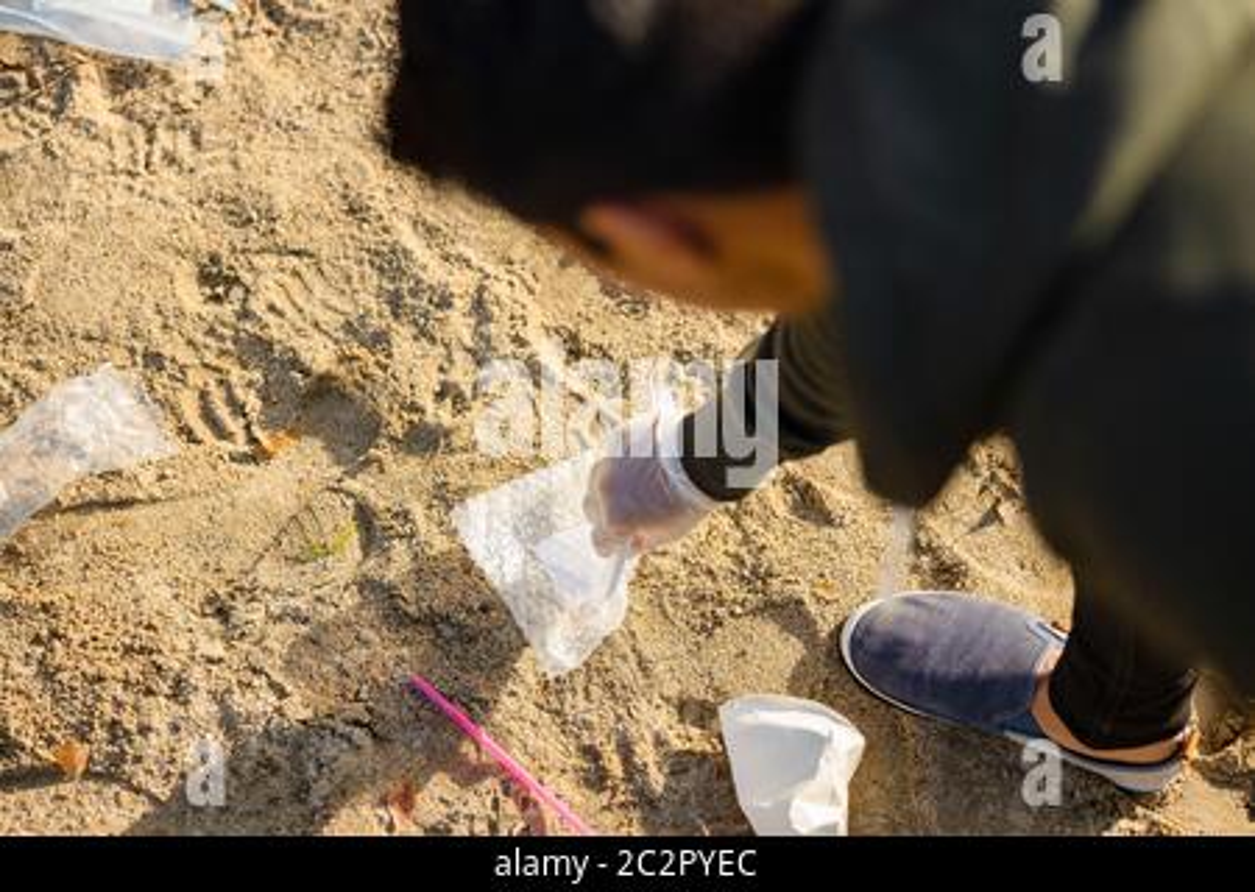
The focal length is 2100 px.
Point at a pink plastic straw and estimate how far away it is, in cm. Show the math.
Pixel: (497, 754)
Opposite edges: (411, 678), (595, 834)
Apparent size = sqrt((595 - 411)**2 + (834 - 678)**2) = 241 px
Actual size ~ 17.7 cm
Depth = focal length * actual size / apparent size = 2100 * 17.7 / 241 = 154.2 cm
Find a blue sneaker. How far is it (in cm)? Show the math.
Pixel: (971, 670)
Opposite edges: (854, 614), (1178, 773)
Apparent size = sqrt((1178 - 854)**2 + (773 - 614)**2) = 361 px
Actual size ~ 27.2 cm
Depth = focal length * actual size / apparent size = 2100 * 27.2 / 361 = 158.2 cm
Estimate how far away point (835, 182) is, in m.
1.013
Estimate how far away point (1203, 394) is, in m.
1.016
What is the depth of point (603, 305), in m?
1.714
